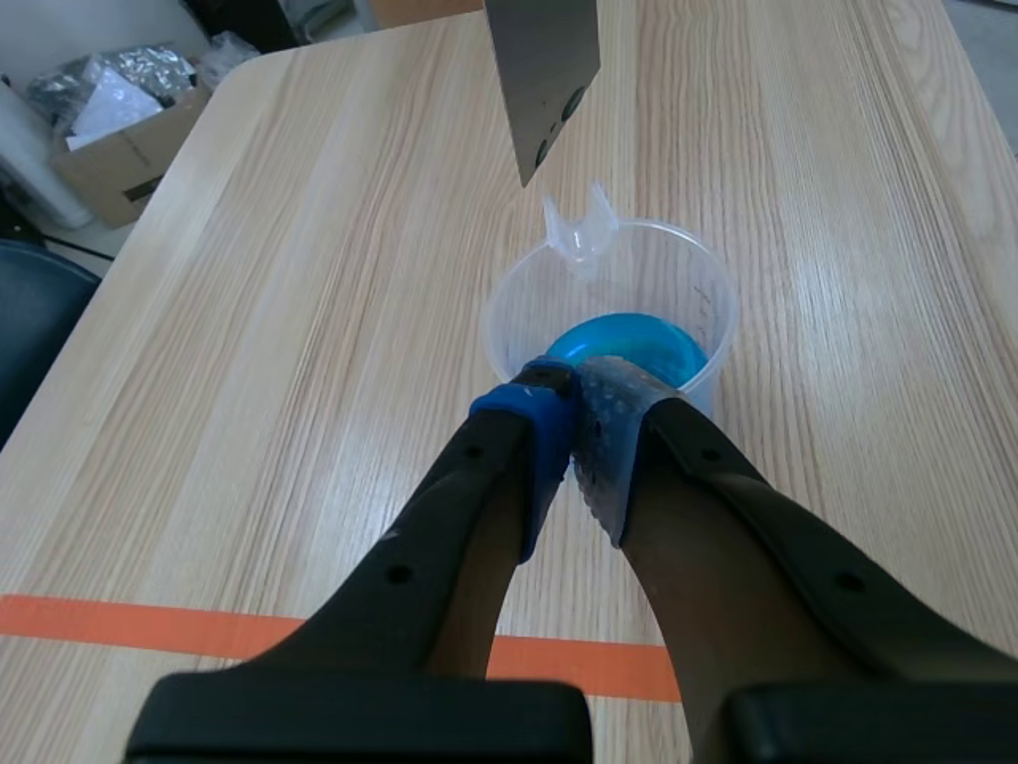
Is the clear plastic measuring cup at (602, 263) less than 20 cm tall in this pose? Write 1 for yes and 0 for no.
1

